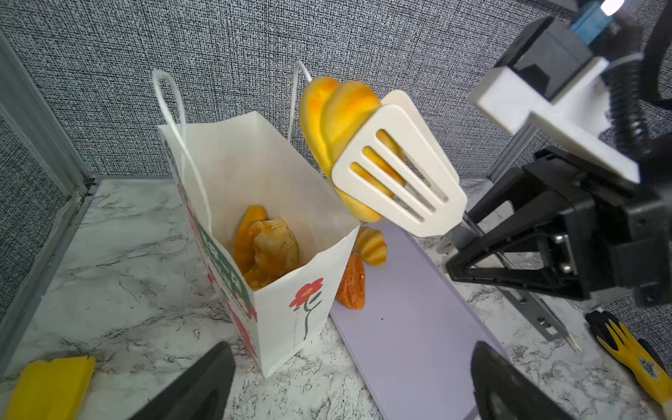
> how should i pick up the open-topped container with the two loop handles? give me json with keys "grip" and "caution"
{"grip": "hold both handles together and lift straight up", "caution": "don't squeeze or tip it, the sides are thin and there are things inside"}
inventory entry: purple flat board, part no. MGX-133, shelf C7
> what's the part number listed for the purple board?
MGX-133
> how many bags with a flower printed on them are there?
just one
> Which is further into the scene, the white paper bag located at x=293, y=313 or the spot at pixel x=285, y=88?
spot at pixel x=285, y=88
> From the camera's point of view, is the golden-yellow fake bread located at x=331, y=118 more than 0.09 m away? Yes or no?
yes
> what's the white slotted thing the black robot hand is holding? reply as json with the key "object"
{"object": "spatula"}
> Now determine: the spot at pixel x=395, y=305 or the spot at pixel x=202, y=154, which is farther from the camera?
spot at pixel x=395, y=305
